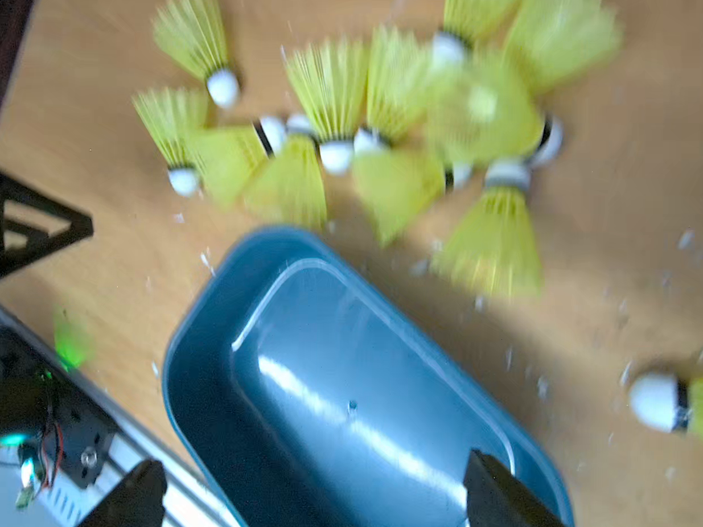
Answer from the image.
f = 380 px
The empty box at <344, 366> is positioned to the gripper's right.
The axial distance from the jaws to the empty box at <344, 366> is 16.2 centimetres.
